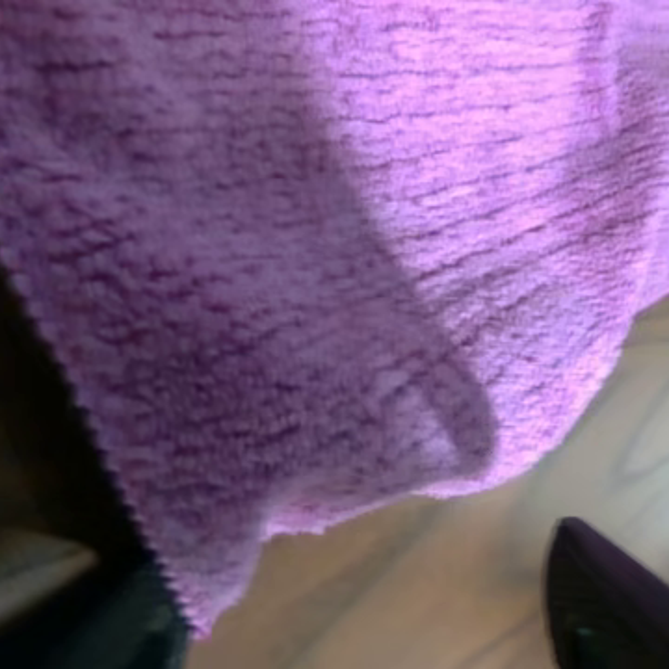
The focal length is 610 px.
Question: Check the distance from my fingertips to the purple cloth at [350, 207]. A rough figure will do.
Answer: 57 mm

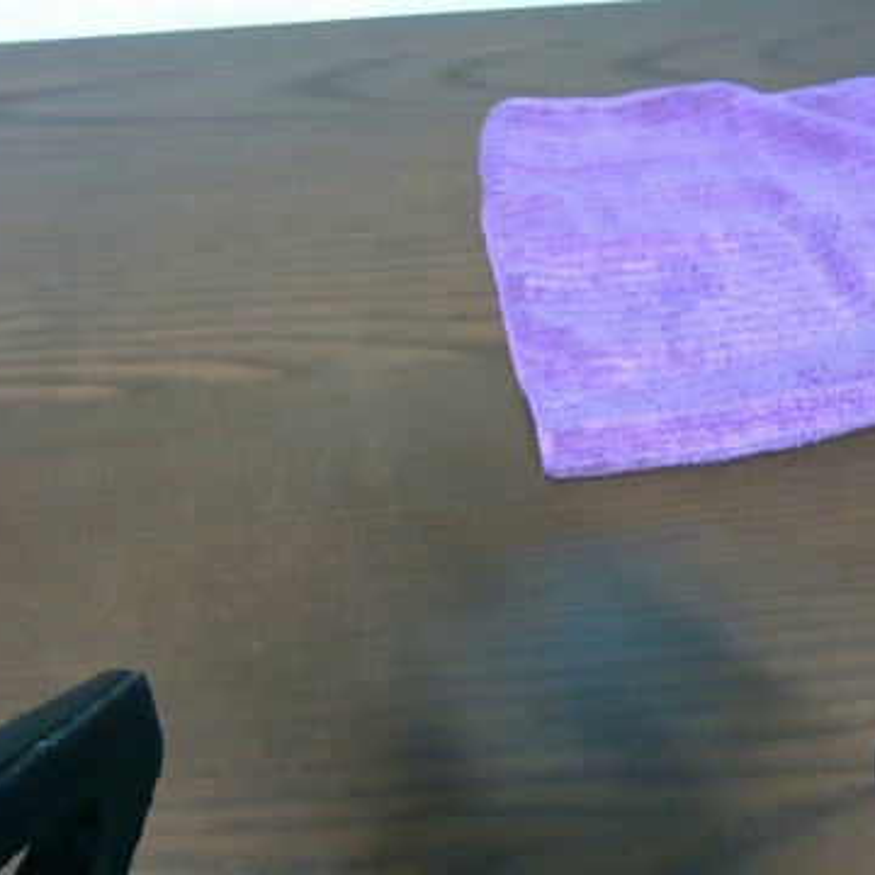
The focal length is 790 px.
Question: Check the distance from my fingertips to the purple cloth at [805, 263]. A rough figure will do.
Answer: 310 mm

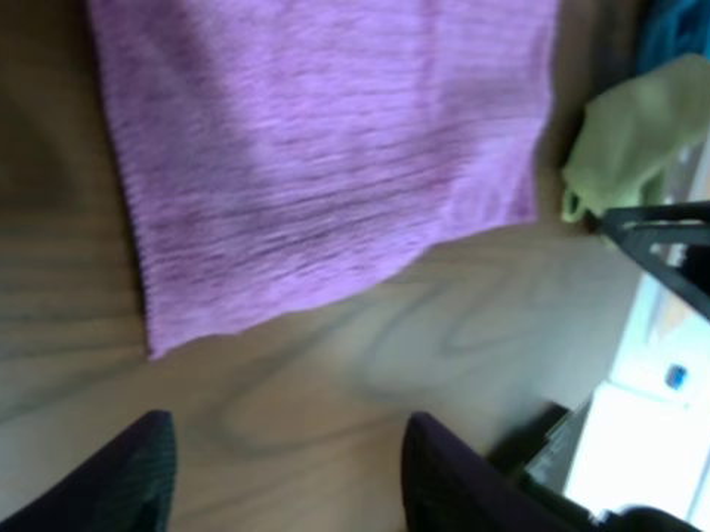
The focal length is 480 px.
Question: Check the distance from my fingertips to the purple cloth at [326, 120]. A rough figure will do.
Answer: 127 mm

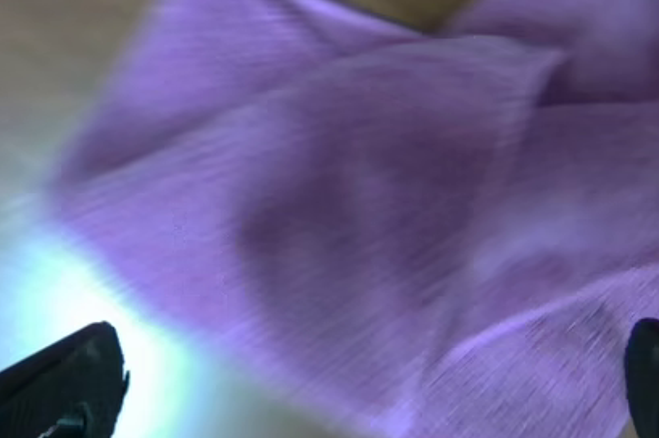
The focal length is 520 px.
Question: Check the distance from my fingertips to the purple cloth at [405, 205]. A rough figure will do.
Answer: 76 mm

